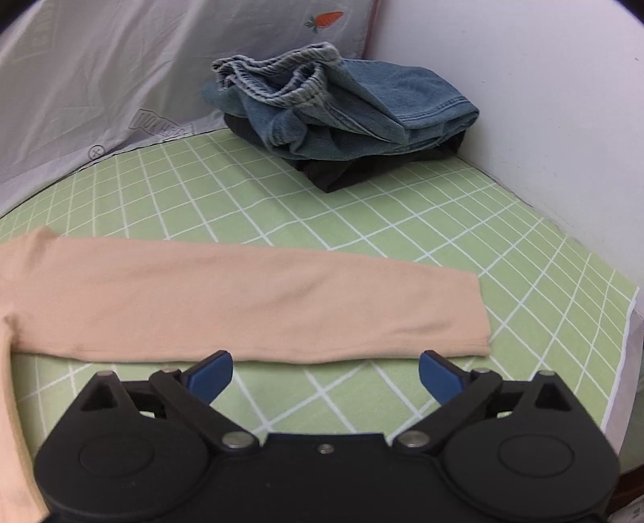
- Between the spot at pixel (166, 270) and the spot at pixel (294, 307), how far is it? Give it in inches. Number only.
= 4.4
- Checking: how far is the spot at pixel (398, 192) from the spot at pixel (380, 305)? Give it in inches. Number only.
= 6.6
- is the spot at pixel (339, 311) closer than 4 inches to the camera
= no
